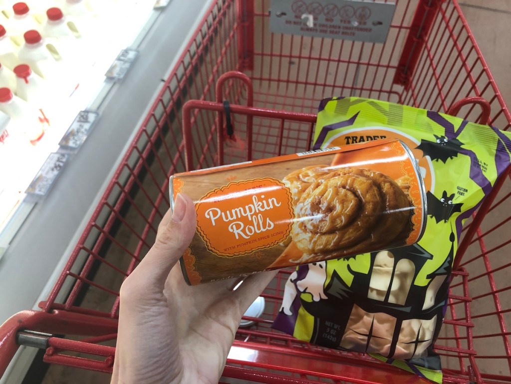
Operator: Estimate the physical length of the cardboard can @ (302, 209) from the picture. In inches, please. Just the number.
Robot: 7.5
